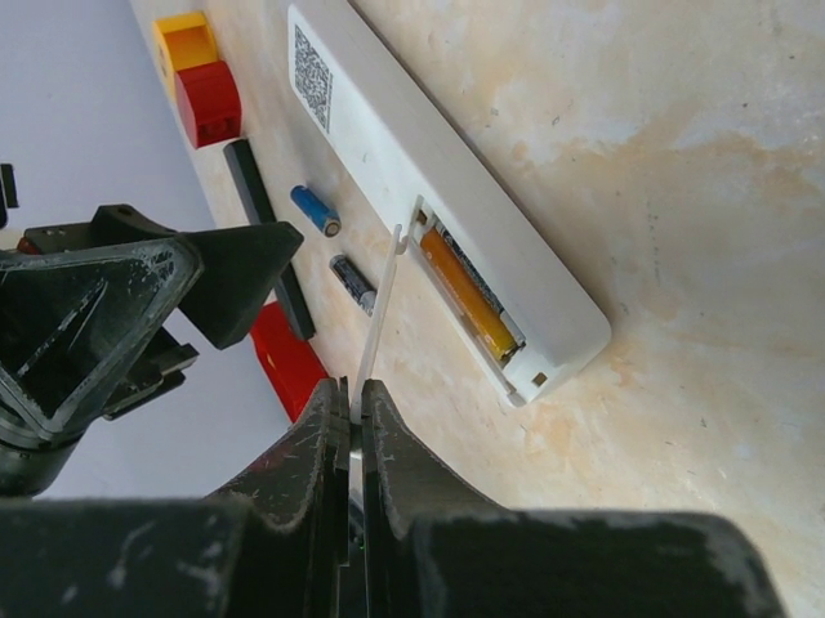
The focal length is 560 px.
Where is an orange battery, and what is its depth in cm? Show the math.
Pixel: (482, 316)
Endpoints: (425, 233), (508, 354)
Span in the image = √((508 − 425)² + (354 − 233)²) = 147 px
Physical span ≈ 4.3 cm
Distance = focal length × physical span / span in the image = 560 × 4.3 / 147 = 16.4 cm
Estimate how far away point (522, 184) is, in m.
0.149
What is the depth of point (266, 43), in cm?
28.0
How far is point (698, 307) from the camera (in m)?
0.114
